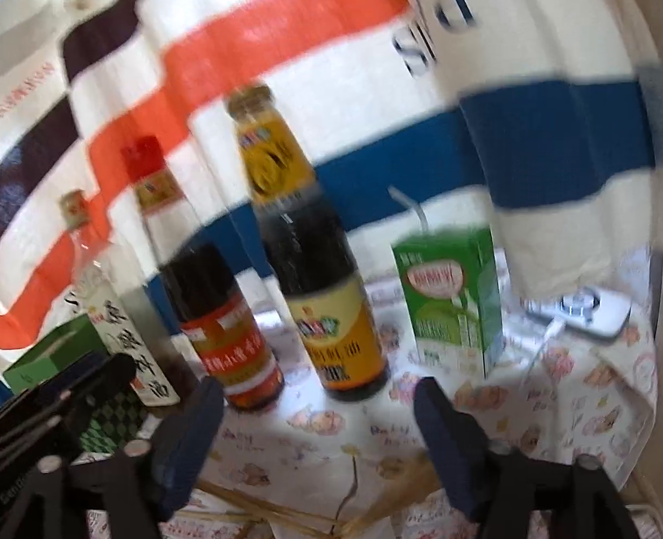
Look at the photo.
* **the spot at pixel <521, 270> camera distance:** 16.0 cm
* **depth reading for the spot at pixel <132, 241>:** 26.3 cm
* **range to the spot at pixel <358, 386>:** 24.1 cm
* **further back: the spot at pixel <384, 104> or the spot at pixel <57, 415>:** the spot at pixel <384, 104>
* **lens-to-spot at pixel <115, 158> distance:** 23.6 cm
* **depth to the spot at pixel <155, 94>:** 24.1 cm
